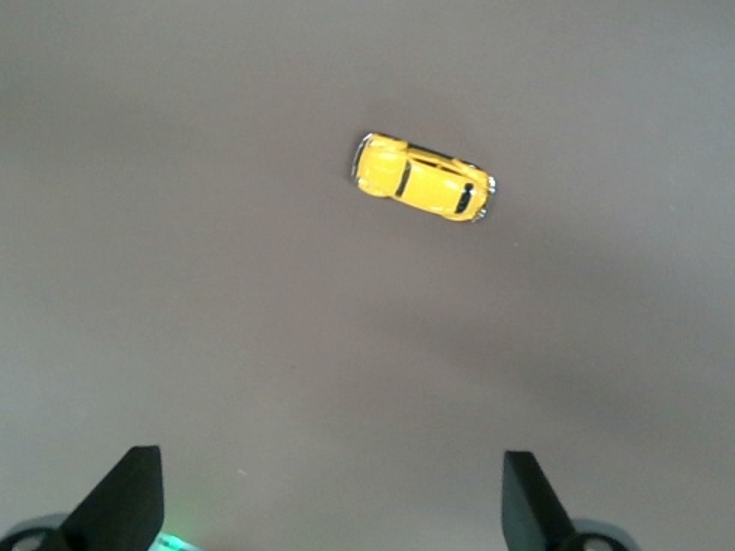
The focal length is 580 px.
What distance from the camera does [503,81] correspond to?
0.438 metres

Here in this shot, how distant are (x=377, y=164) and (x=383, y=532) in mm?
399

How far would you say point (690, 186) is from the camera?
45.7 cm

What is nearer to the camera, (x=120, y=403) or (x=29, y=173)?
(x=29, y=173)

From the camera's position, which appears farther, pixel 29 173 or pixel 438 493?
pixel 438 493

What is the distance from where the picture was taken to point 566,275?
0.495m

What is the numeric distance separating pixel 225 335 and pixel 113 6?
0.290 m

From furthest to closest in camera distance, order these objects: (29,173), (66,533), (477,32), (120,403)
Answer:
(120,403) > (29,173) > (477,32) > (66,533)

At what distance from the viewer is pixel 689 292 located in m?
0.492

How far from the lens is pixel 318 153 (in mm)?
471

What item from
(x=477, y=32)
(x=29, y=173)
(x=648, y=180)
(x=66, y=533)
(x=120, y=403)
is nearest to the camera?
(x=66, y=533)

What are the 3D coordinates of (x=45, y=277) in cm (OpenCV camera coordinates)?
(-29.6, 0.1, 53.5)

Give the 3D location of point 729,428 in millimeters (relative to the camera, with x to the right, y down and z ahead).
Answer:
(340, 143, 541)

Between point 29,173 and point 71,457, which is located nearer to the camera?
point 29,173

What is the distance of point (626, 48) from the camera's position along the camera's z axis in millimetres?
421

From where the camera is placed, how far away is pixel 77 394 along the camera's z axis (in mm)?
585

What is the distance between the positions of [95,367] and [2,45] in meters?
0.296

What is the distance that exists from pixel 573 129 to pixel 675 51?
90 mm

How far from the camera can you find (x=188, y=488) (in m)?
0.621

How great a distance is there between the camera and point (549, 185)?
46.7 cm

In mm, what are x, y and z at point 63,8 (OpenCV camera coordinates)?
(-235, -207, 441)

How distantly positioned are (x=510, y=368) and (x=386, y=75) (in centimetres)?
28.2

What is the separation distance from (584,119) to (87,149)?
1.332 ft
